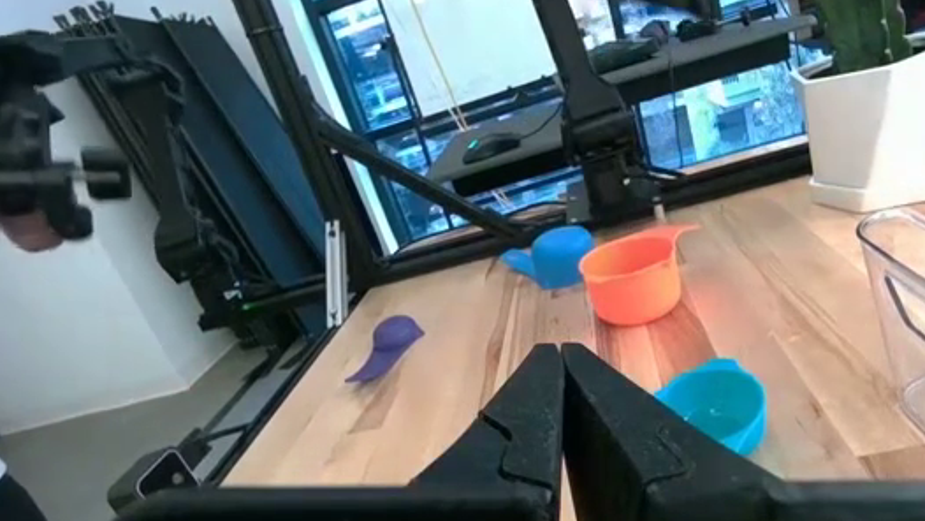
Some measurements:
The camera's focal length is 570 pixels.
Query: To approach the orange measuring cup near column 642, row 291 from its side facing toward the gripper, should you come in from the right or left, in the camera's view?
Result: Left.
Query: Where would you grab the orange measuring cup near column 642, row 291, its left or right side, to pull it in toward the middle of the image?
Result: Left.
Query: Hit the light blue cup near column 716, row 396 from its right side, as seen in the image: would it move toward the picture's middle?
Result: Yes.
